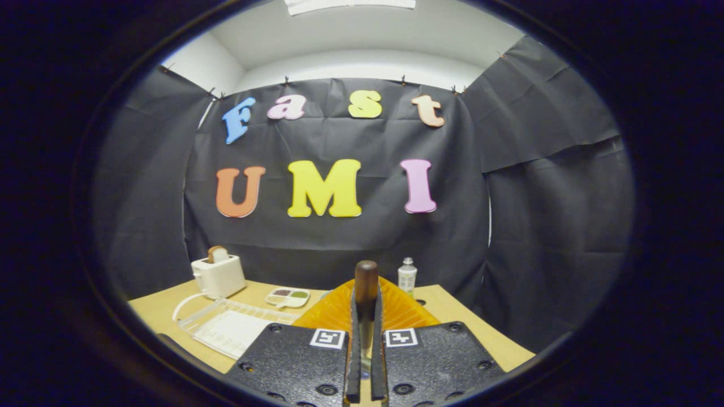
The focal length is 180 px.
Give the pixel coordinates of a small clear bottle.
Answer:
[406,275]

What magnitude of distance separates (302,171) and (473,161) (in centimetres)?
92.4

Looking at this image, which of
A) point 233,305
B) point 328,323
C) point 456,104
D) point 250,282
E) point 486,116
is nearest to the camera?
point 328,323

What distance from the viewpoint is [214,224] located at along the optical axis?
71.1 cm

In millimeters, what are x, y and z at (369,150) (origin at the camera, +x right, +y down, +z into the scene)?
(13, -331, 862)

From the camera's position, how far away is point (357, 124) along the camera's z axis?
2.828 ft

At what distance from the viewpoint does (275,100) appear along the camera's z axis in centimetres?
80.0

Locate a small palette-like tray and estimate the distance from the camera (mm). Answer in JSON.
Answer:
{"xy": [288, 297], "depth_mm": 559}

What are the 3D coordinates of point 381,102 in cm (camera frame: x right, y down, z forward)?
(8.5, -71.6, 89.4)

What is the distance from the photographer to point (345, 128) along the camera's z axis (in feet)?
2.796

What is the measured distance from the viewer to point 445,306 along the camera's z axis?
492 millimetres

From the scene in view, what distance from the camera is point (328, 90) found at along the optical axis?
0.853m

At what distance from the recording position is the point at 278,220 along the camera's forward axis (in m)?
0.778

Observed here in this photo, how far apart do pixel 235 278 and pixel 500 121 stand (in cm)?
151.1

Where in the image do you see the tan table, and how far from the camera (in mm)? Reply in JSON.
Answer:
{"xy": [452, 316], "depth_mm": 417}

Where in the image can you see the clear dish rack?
[226,322]

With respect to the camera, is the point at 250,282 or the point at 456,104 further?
the point at 456,104

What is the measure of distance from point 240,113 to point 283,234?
0.895 meters

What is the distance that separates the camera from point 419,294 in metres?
0.623

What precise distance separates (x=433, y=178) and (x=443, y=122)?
441mm

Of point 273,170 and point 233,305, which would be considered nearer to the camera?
point 233,305

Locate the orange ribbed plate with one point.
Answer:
(401, 308)

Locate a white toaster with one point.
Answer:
(218, 275)
